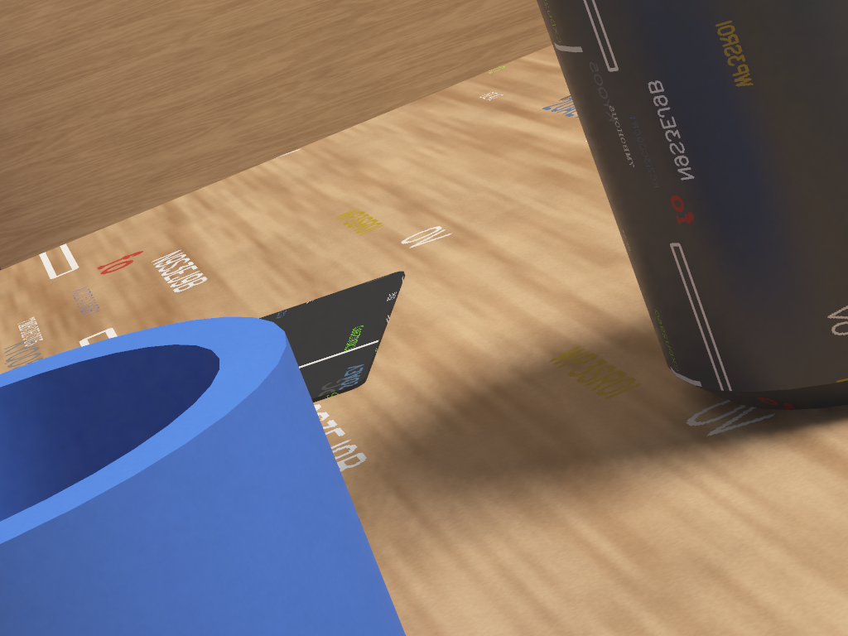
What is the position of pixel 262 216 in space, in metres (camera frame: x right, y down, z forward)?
(-0.047, -0.029, 0.687)

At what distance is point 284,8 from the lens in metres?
2.709

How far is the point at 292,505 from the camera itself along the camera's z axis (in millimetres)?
295

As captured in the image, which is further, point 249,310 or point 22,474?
point 249,310

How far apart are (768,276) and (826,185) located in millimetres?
17

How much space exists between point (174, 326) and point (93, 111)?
247.3 centimetres

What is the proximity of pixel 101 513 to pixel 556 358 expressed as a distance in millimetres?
176

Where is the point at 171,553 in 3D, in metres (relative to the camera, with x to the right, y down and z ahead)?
(-0.030, 0.028, 0.278)

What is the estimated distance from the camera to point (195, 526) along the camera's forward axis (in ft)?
0.921

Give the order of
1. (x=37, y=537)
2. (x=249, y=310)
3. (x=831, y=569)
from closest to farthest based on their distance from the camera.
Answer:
(x=37, y=537) < (x=831, y=569) < (x=249, y=310)

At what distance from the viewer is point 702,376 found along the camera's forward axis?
14.50 inches

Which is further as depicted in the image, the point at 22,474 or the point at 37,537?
the point at 22,474

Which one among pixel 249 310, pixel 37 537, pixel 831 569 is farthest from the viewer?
pixel 249 310

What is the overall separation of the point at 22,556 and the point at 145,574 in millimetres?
15

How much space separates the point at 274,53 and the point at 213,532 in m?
2.471

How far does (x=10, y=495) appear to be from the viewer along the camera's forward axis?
353 millimetres

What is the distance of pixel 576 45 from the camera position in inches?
14.09

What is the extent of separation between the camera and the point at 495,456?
15.55 inches

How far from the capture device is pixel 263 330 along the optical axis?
322mm

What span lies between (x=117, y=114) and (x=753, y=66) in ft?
8.150

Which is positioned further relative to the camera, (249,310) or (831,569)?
(249,310)

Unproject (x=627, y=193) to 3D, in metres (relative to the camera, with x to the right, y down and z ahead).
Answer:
(0.031, -0.019, 0.364)

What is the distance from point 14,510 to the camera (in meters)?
0.354
